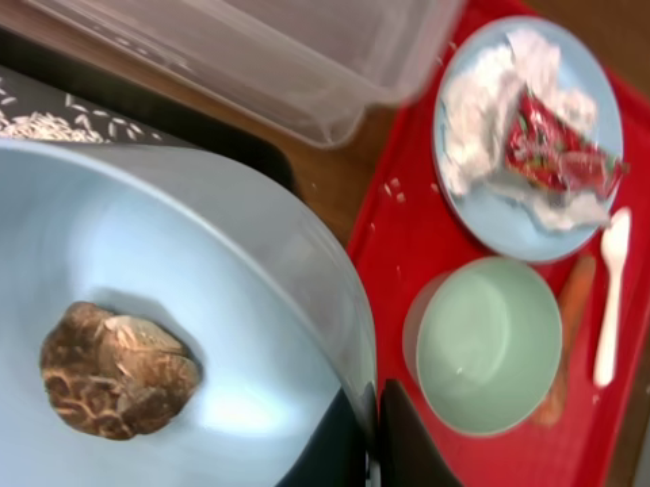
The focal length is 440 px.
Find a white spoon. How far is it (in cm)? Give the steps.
Position in the image: (614, 241)
Endpoints: (599, 385), (618, 211)
Span in the image = sqrt((618 - 599)^2 + (385 - 211)^2) = 175 px
Real span: about 15.8 cm
Distance from the camera = focal length * real span / span in the image = 440 * 15.8 / 175 = 39.7 cm
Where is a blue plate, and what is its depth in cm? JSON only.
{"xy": [500, 222], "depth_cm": 34.3}
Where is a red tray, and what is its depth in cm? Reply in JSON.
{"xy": [412, 242], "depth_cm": 32.1}
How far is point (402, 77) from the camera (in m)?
0.206
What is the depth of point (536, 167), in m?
0.320
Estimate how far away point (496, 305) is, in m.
0.346
